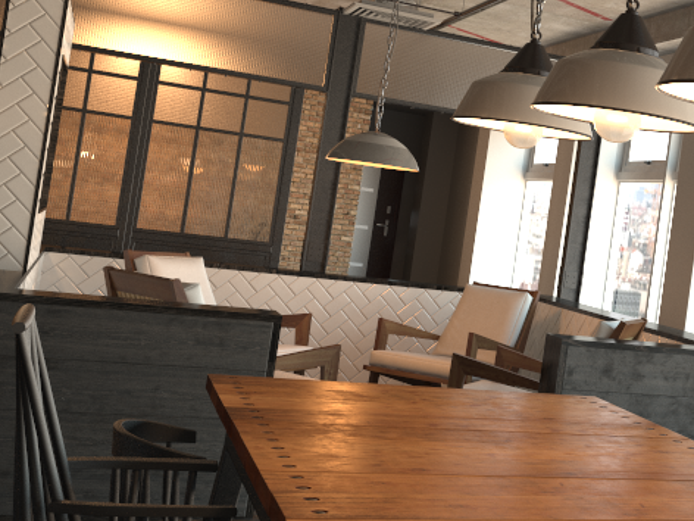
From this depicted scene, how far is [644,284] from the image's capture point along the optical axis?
33.2 ft

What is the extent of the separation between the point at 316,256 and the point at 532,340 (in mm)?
1732

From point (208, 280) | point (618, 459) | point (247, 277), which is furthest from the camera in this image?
point (247, 277)

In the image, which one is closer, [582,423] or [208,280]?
[582,423]

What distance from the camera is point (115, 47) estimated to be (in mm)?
9440

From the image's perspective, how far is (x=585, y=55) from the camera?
8.10 feet

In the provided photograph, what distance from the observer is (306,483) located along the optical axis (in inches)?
96.2

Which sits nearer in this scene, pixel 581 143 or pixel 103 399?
pixel 103 399

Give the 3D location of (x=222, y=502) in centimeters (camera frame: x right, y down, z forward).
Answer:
(-29, 63, 355)

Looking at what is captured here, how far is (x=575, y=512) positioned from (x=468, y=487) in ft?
0.82

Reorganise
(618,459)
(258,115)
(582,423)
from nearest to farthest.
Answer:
(618,459)
(582,423)
(258,115)

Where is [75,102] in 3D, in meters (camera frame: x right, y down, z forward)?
(-1.88, -1.19, 10.46)

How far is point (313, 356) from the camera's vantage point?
20.5 ft

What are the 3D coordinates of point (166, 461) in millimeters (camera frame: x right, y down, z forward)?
(-351, 427, 2961)

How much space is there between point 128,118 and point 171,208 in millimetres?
739

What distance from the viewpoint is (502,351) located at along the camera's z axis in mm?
7031

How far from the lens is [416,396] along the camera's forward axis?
12.1 feet

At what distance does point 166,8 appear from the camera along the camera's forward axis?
31.1 ft

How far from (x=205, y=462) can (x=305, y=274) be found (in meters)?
6.00

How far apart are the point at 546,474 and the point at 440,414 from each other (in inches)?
29.7

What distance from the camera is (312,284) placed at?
354 inches

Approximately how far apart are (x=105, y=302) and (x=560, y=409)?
2.28m

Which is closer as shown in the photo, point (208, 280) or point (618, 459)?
point (618, 459)
